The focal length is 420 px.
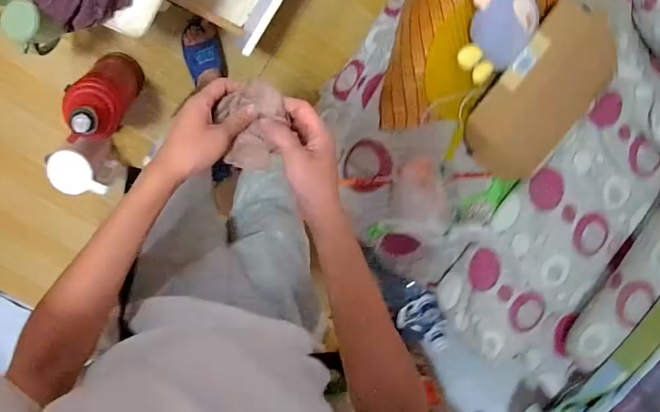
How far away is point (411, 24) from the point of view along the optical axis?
32.71 inches

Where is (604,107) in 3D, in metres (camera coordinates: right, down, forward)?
(0.702, -0.206, 0.856)

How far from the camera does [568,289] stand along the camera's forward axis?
94.5 cm

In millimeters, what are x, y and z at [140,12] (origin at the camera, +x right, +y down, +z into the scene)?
(-293, -299, 546)

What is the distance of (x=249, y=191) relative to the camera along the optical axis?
27.48 inches

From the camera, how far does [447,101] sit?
0.847m

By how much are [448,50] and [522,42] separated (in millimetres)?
166

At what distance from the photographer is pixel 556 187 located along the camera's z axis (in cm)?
96.2

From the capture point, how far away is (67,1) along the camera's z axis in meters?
0.474

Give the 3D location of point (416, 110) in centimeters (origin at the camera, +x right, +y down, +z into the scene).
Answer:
(18.7, -19.8, 85.8)

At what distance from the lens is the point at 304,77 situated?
1.164 meters

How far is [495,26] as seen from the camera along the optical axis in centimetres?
73.1

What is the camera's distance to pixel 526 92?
0.834 m
